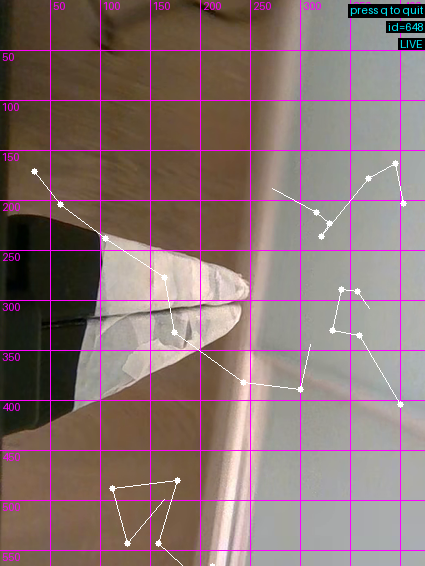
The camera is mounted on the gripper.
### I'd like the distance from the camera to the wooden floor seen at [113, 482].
Approximately 755 mm.

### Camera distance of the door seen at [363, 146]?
Approximately 533 mm.

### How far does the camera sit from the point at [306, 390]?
Approximately 591 mm.

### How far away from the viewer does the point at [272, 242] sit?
Approximately 745 mm.

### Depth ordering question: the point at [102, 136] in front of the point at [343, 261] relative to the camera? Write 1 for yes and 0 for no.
0

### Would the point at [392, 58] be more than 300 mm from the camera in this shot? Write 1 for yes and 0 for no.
1

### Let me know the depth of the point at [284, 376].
Approximately 655 mm.

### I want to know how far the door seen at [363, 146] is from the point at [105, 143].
Approximately 446 mm.

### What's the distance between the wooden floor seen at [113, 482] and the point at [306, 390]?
Approximately 427 mm.

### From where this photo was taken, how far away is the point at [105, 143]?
Approximately 705 mm.

